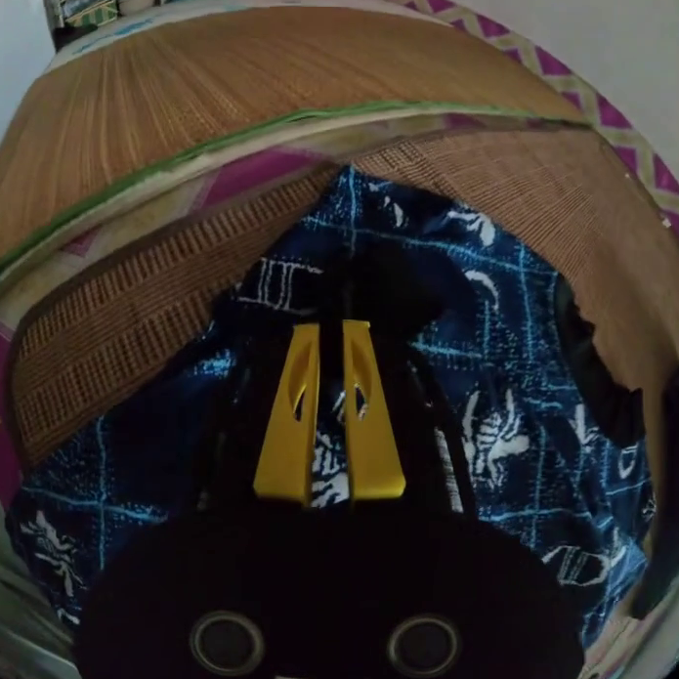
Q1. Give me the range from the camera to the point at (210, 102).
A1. 26 cm, roughly.

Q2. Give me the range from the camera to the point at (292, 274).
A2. 20 cm, roughly.

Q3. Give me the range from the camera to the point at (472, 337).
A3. 21 cm, roughly.

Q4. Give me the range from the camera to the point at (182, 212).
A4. 21 cm, roughly.

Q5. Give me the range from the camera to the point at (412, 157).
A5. 28 cm, roughly.

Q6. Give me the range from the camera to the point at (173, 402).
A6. 16 cm, roughly.

